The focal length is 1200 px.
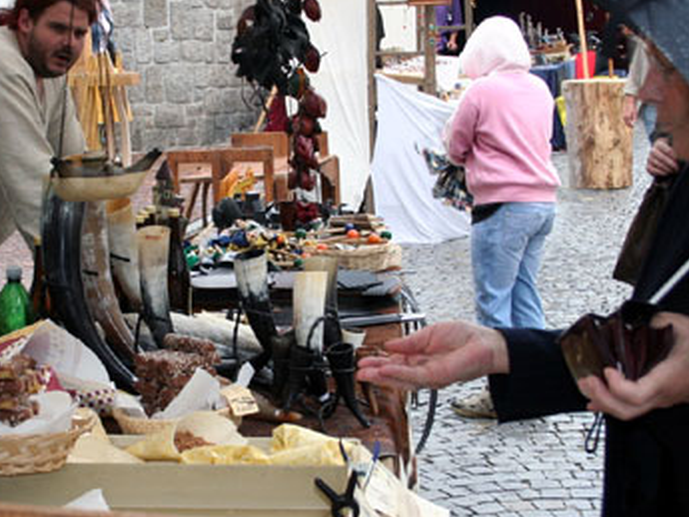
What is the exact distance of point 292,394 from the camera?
2833 mm

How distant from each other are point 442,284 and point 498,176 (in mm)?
2682

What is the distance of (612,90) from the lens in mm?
13760

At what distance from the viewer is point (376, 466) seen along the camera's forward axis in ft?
7.35

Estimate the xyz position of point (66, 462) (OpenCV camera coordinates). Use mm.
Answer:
(-470, 345, 1988)

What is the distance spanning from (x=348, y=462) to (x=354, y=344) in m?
0.90

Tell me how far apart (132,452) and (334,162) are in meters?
6.49

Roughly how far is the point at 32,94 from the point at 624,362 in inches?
88.0

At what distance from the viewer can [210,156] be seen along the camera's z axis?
284 inches

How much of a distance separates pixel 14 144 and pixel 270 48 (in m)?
2.99

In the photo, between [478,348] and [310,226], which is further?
[310,226]

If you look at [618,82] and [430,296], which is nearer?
[430,296]

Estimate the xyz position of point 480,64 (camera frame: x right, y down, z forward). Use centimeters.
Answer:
(70, -101, 637)

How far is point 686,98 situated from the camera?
5.56ft

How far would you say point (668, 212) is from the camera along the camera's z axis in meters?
1.95

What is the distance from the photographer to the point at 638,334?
64.8 inches

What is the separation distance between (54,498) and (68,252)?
98cm

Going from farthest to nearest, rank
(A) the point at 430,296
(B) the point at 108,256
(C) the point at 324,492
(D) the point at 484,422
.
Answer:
(A) the point at 430,296
(D) the point at 484,422
(B) the point at 108,256
(C) the point at 324,492

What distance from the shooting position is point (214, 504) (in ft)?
6.29

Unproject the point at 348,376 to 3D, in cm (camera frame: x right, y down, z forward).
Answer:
(1, 28, 281)

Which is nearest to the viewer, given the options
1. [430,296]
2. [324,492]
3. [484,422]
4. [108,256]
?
[324,492]

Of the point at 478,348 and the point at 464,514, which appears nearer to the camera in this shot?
the point at 478,348

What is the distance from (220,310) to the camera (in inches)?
160
